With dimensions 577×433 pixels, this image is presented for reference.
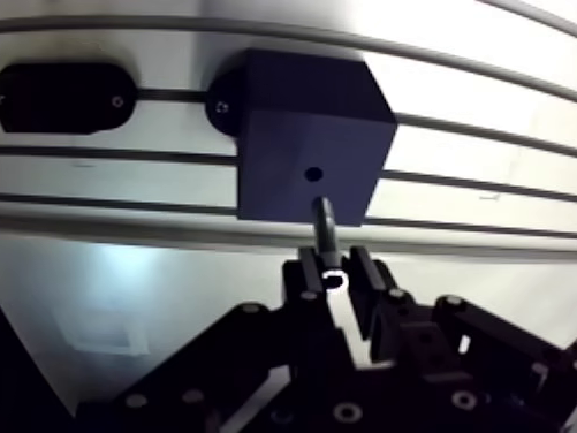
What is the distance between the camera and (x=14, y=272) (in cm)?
35.8

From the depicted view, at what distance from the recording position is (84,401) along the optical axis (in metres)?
0.581

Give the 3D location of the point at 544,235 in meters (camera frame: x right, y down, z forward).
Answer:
(0.266, 0.019, 0.404)

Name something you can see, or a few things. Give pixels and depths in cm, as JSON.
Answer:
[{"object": "dark blue block", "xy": [306, 131], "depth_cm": 21.2}, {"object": "flat black oval holder", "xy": [60, 96], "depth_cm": 24.1}]

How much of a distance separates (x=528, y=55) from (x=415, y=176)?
0.427ft

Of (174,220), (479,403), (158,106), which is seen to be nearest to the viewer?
(479,403)

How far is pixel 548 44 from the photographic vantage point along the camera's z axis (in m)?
0.252

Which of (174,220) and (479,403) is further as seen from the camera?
(174,220)

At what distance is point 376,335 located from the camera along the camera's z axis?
14.1 cm

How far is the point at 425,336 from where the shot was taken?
0.109m

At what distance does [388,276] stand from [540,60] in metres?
0.220

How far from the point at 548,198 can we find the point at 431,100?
17.8cm

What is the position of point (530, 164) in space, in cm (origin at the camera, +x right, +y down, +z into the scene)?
(20.4, -4.4, 33.1)

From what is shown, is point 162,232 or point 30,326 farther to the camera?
point 30,326

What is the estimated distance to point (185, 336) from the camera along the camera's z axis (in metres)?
0.452

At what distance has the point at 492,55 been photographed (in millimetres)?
259

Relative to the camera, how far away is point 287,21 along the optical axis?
0.782ft

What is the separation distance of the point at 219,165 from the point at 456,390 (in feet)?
0.827
